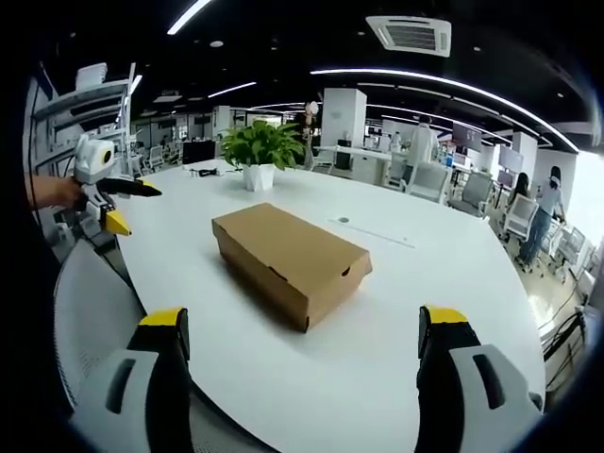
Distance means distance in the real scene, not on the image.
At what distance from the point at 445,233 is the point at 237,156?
92.1 centimetres

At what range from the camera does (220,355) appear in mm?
225

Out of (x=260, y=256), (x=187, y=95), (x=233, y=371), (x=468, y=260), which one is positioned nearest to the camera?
(x=233, y=371)

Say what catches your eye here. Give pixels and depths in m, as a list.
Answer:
- potted green plant (257, 151): 0.722 m
- box (288, 260): 0.302 m

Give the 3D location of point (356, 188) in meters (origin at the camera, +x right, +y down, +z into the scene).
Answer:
(0.285, -0.188, 1.031)

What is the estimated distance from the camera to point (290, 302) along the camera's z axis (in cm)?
27.2

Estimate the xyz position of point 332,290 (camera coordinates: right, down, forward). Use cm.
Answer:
(4.3, 9.7, 27.4)

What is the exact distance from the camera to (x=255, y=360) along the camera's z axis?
227 mm

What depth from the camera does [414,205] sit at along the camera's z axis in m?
0.865

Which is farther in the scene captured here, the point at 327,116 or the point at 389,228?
the point at 327,116

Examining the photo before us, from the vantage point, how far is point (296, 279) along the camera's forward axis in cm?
26.1

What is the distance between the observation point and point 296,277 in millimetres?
264

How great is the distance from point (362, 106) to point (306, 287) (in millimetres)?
6527

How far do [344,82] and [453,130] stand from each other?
12.667 feet

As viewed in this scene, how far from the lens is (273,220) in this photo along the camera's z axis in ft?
1.387

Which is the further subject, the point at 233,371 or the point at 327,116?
the point at 327,116

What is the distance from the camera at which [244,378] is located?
0.649 ft

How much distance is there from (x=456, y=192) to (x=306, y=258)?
2.988m
